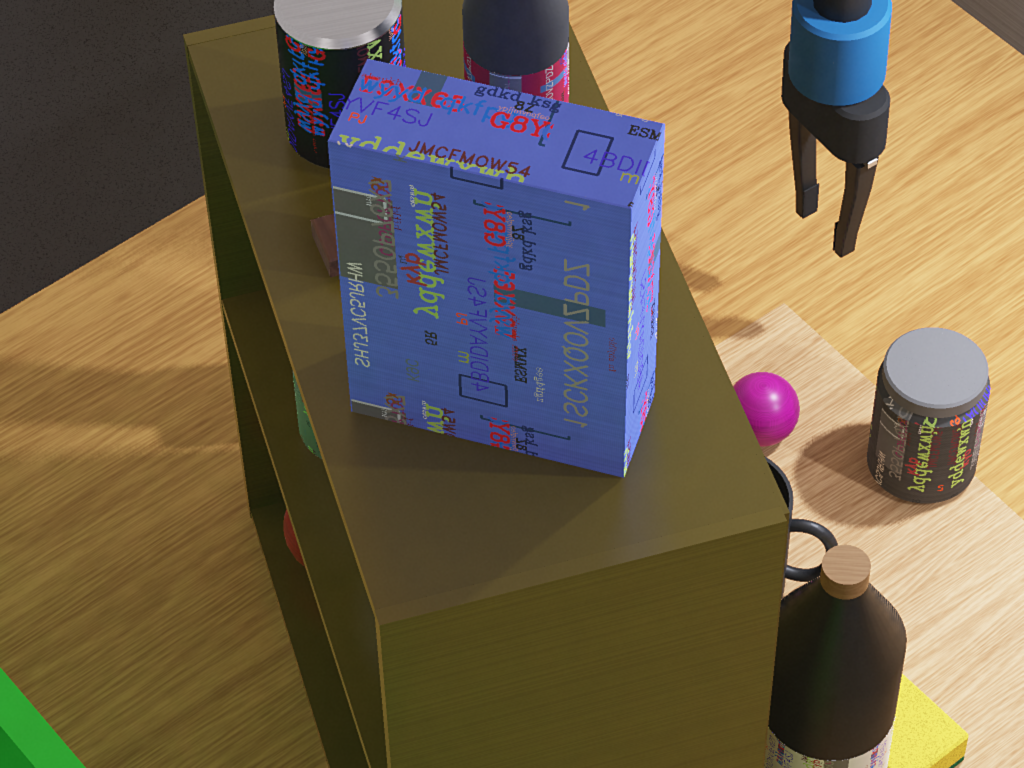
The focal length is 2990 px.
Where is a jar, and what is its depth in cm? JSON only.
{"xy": [928, 415], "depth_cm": 216.2}
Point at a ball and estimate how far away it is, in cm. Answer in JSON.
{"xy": [768, 406], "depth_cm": 224.0}
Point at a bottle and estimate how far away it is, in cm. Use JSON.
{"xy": [836, 670], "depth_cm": 185.9}
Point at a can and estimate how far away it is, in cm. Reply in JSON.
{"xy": [329, 61], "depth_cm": 171.4}
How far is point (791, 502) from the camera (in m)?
2.123
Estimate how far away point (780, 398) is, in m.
2.244
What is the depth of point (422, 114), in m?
1.514
